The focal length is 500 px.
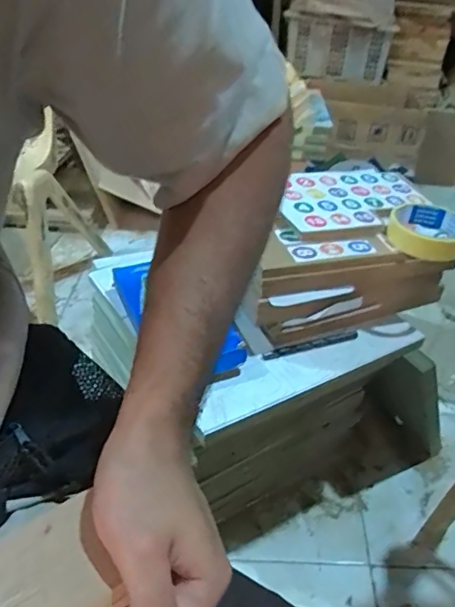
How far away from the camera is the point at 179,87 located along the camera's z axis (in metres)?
0.239

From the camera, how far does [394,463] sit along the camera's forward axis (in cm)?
86.6

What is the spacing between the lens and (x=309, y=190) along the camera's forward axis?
2.050 ft

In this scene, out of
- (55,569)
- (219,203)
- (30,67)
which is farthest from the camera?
(219,203)

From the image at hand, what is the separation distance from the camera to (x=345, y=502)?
77.0 cm

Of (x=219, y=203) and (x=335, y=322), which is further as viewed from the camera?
(x=335, y=322)

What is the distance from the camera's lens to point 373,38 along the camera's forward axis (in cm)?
162.2

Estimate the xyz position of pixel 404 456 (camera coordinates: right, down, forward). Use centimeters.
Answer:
(32.3, 27.9, 86.8)

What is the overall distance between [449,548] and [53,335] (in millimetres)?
662

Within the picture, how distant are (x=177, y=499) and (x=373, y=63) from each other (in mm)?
1757

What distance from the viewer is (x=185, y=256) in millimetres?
286

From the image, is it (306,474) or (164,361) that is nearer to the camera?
(164,361)

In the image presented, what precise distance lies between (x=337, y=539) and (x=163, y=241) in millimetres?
602

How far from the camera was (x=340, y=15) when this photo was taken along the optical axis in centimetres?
159.3

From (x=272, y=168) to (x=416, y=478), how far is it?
0.683 m

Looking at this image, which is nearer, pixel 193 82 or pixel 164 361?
pixel 193 82

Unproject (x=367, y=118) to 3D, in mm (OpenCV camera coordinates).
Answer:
(429, -555, 1538)

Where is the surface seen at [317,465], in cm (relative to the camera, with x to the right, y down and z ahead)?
(14.8, 26.6, 78.8)

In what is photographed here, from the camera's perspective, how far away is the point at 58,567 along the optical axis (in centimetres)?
22.6

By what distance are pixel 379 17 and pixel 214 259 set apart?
160.7 centimetres

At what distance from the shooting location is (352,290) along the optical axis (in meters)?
0.545

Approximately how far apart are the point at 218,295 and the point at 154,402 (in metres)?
0.069

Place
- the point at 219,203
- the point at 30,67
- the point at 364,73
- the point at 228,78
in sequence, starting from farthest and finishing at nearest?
the point at 364,73 > the point at 219,203 > the point at 228,78 > the point at 30,67
